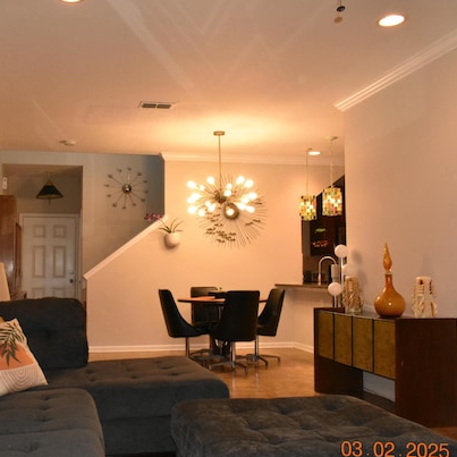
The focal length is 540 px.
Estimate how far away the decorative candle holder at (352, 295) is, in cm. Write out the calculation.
Opposite edges: (352, 276), (352, 314)
Actual size ≈ 31.9 cm
Size in the image = 314 − 276 = 38 px
Depth = focal length × actual size / size in the image = 540 × 31.9 / 38 = 453.3 cm
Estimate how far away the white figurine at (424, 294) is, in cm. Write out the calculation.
Opposite edges: (424, 276), (424, 317)
Actual size ≈ 29.0 cm
Size in the image = 317 − 276 = 41 px
Depth = focal length × actual size / size in the image = 540 × 29.0 / 41 = 382.0 cm
